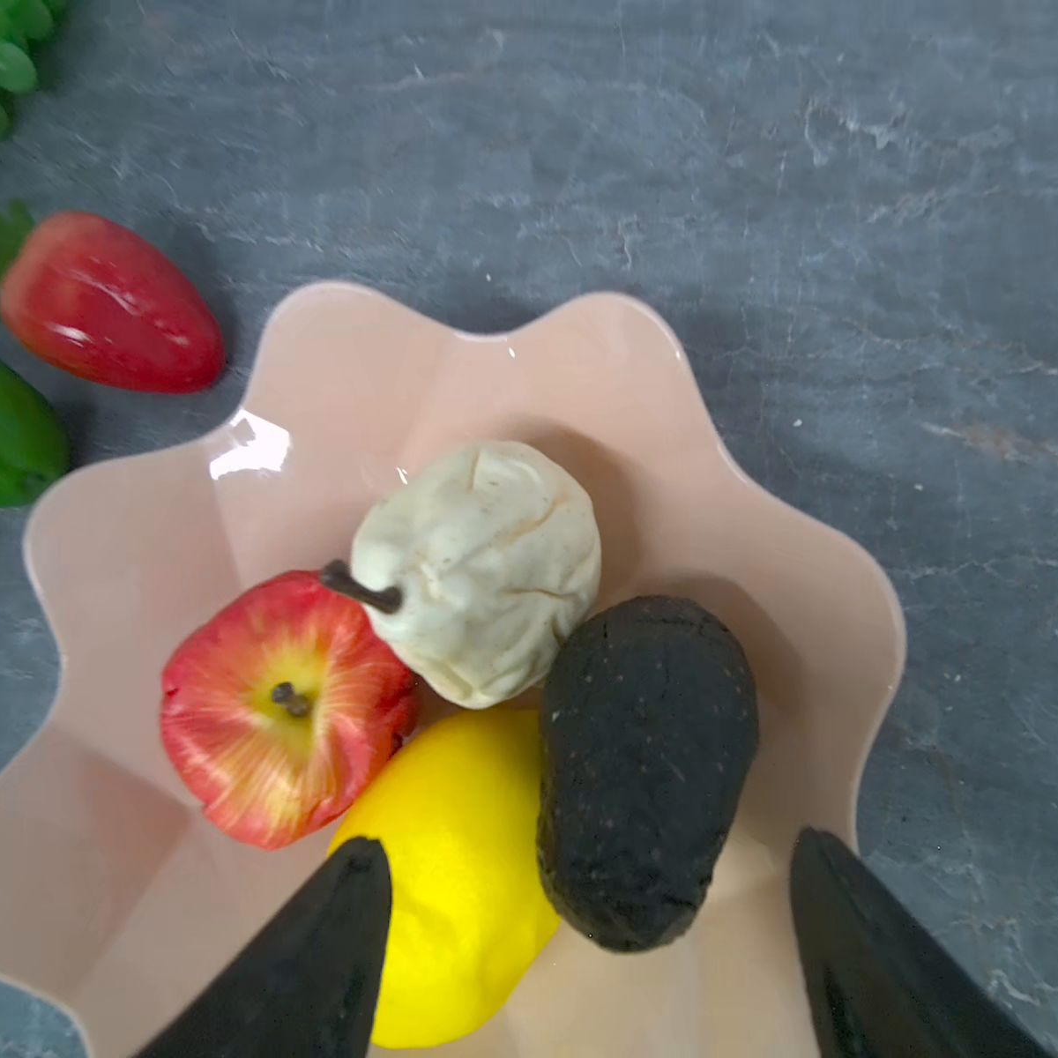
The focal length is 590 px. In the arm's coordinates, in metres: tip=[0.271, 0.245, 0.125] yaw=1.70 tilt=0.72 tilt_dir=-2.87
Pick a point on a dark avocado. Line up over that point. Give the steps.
Dark avocado: at (644, 778)
Spot straight below the gripper: (597, 822)
Offset right in the picture ≈ 0.009 m
Offset up in the picture ≈ 0.008 m
Picture right, in the arm's axes = (cos(yaw), sin(yaw)) = (cos(1.70), sin(1.70)) = (-0.129, 0.992)
Picture up, in the arm's axes = (-sin(yaw), cos(yaw)) = (-0.992, -0.129)
Move = offset right × picture right + offset up × picture up = 0.009 × (-0.129, 0.992) + 0.008 × (-0.992, -0.129) = (-0.009, 0.008) m
New position = tip + move = (0.271, 0.245) + (-0.009, 0.008) = (0.262, 0.253) m
Length of the move = √((-0.009)² + 0.008²) = 0.012 m
Lined up already (within 0.02 m)? 0.012 < 0.02, so yes
